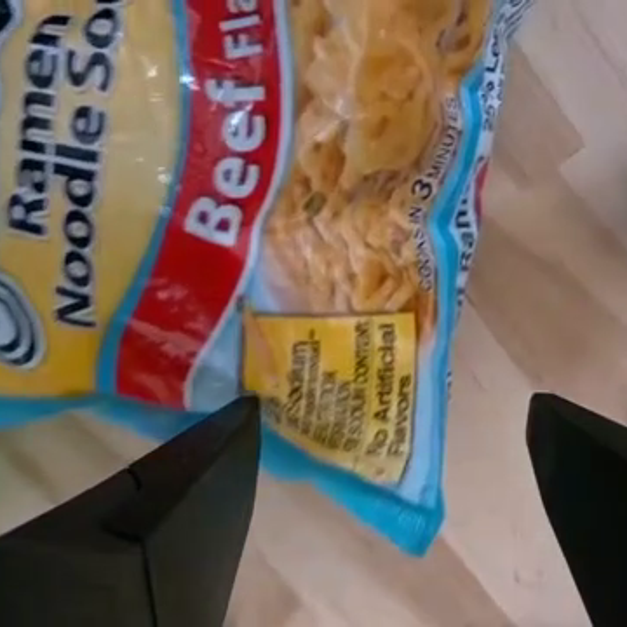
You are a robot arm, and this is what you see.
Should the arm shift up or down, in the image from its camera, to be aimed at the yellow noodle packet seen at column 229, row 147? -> up
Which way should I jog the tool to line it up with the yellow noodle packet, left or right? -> left
